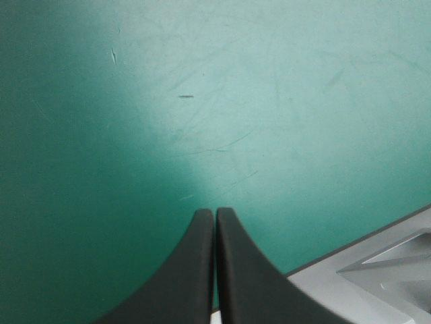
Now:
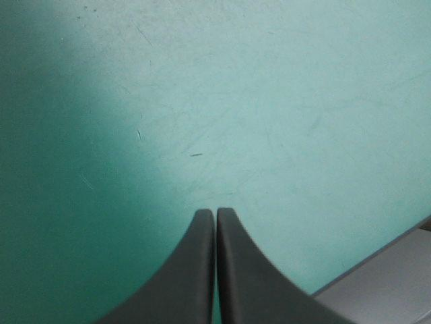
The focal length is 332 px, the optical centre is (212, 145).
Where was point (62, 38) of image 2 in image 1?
out of view
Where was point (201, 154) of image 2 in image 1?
[192, 96]
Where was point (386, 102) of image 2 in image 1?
[421, 64]
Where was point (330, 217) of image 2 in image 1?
[328, 191]
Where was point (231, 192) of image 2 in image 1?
[223, 149]
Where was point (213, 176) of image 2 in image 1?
[204, 126]
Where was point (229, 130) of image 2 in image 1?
[231, 70]
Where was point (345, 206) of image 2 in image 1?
[347, 181]
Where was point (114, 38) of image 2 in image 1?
out of view
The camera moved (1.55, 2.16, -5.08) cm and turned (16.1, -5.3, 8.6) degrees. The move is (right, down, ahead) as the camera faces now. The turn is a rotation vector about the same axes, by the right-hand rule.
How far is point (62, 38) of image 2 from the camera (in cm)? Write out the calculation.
Match in image 1: out of view, so can't triangulate
Depth by eye ≈ 29.0 cm
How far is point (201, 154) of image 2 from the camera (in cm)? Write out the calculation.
Match in image 1: (192, 96)
Lens distortion: small
With the camera's turn undone = (192, 96) rotated by (-16.1, 5.3, -8.6) degrees = (223, 191)
Shift in y = 191 - 154 = 37 px
Pixels from centre = 191 - 145 = 46 px
Depth = (focal length · move down - pixels from centre · move ahead) / shift = (332 · 2.16 - 46 · (-5.08)) / 37 = (717.12 - (-233.68)) / 37 = 950.8 / 37 = 25.7 cm
